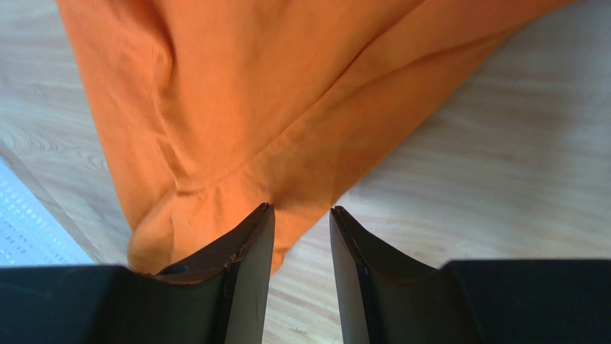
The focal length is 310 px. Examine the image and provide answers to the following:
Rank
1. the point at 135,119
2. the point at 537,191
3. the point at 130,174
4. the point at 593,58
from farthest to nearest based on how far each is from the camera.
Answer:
the point at 130,174 > the point at 135,119 > the point at 537,191 > the point at 593,58

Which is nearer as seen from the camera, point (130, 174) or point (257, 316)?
point (257, 316)

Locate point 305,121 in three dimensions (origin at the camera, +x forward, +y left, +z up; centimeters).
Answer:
(13.2, -0.2, 2.1)

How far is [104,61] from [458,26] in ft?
0.608

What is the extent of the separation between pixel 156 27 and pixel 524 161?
0.165 metres

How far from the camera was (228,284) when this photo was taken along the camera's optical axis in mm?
63

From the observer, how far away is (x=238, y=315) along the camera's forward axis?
0.069 m

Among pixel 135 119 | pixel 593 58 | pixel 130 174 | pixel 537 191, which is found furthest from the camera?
pixel 130 174

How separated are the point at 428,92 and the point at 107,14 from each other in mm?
159

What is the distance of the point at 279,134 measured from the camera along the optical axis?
5.70 inches

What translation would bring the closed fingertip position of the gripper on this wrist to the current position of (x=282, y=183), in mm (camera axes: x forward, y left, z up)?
(9, 9, 11)

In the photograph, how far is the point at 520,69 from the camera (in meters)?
0.091

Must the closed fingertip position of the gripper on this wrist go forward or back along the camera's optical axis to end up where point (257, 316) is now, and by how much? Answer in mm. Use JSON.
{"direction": "back", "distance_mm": 56}

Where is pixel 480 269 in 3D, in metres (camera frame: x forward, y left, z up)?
(0.034, -0.020, -0.011)

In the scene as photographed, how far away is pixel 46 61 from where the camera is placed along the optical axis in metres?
0.217

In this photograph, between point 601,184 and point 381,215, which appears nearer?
point 601,184

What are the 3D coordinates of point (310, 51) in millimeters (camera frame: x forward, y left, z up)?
(114, -3, 44)

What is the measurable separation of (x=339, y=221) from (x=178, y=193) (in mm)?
143

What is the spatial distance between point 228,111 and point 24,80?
22.2 centimetres

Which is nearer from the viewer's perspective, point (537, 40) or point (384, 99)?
point (537, 40)

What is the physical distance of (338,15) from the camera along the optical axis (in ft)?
0.337

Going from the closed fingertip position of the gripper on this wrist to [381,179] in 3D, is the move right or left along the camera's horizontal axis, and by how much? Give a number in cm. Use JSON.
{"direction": "right", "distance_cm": 3.7}

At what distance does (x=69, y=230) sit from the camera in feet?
1.655

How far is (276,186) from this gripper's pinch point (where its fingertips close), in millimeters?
20

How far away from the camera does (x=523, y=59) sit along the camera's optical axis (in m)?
0.089

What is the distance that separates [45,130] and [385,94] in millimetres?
333

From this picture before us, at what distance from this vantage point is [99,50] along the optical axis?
0.175 metres
